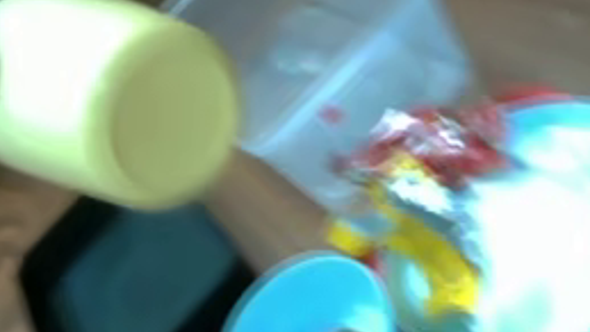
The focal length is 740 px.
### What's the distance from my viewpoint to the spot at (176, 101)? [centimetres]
22.1

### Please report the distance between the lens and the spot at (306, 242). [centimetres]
58.2

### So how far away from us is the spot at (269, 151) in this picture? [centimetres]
51.3

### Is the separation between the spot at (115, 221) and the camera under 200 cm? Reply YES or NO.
YES

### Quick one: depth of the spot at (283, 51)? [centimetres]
77.5

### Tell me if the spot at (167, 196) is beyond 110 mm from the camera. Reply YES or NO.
YES

